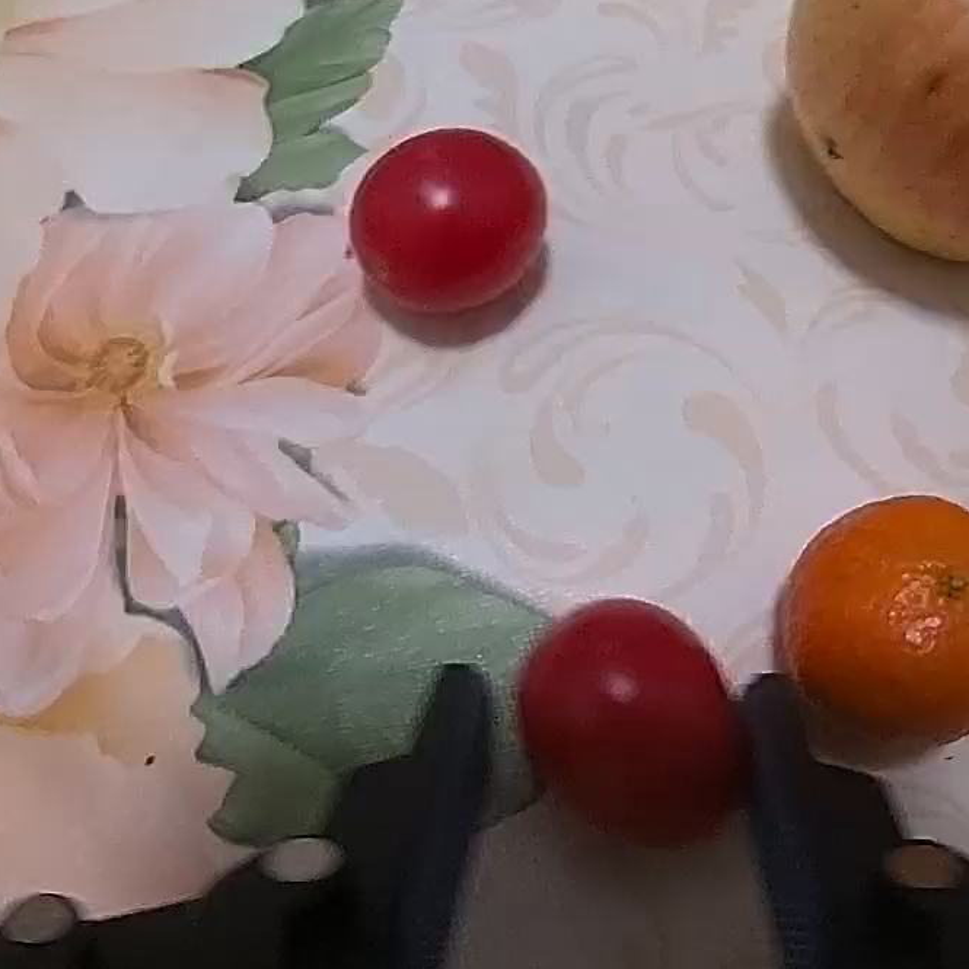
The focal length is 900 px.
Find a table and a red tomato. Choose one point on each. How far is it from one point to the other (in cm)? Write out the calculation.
Table: pixel (767, 392), depth ≈ 15.3 cm
Red tomato: pixel (633, 720), depth ≈ 10.5 cm
Offset in the image plane ≈ 4.9 cm
Depth offset = 15.3 - 10.5 = 4.8 cm
Total distance = sqrt(offset in the image plane^2 + depth offset^2) = sqrt(4.9^2 + 4.8^2) = 6.9 cm
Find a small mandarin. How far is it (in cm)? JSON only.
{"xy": [905, 618], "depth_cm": 11.0}
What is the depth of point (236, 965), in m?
0.06
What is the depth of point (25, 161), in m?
0.15
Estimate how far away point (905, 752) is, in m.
0.13
